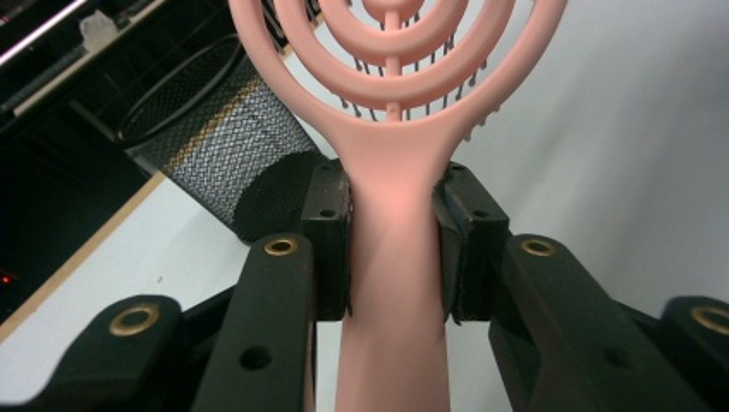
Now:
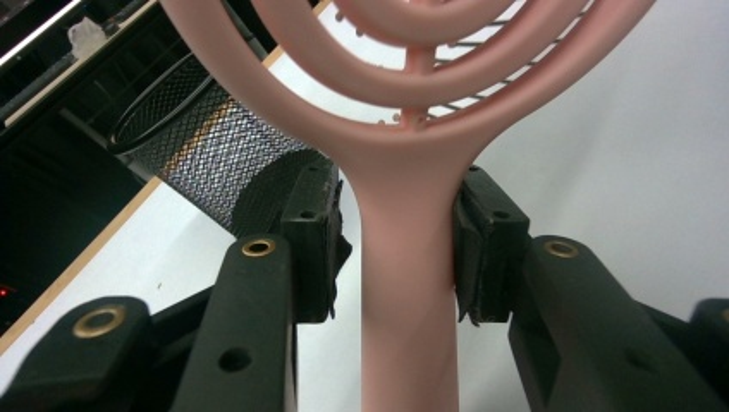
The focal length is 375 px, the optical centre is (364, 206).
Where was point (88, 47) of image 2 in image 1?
[99, 40]
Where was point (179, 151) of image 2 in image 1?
[184, 148]
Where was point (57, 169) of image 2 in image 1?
[64, 159]
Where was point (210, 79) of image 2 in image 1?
[219, 79]
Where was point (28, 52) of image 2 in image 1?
[40, 43]
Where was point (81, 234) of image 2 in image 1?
[85, 225]
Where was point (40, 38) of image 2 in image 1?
[52, 30]
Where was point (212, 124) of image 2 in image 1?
[218, 123]
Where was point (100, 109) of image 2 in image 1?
[108, 101]
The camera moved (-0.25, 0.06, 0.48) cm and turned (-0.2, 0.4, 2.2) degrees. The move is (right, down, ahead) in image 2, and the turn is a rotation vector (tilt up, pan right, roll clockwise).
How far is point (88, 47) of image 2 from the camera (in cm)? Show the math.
In image 1: (99, 40)
Lens distortion: small
Without the rotation = (99, 40) rotated by (0.2, -0.4, -2.2) degrees = (88, 48)
Parallax in y = 48 - 47 = 1 px, too small to triangulate
Depth by eye ≈ 104.2 cm
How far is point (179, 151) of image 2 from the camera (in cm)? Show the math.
In image 1: (184, 148)
Lens distortion: small
Without the rotation = (184, 148) rotated by (0.2, -0.4, -2.2) degrees = (179, 153)
Parallax in y = 153 - 151 = 2 px, too small to triangulate
Depth by eye ≈ 19.0 cm
